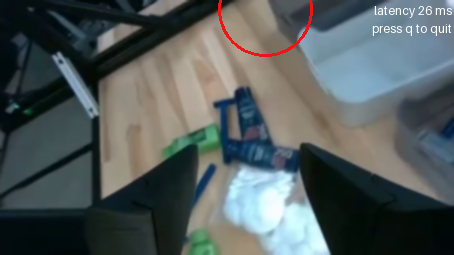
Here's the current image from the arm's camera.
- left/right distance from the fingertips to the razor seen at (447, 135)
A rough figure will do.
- Looks like 239 millimeters to the right.
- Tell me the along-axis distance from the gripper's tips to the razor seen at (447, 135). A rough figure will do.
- It's 164 millimeters.
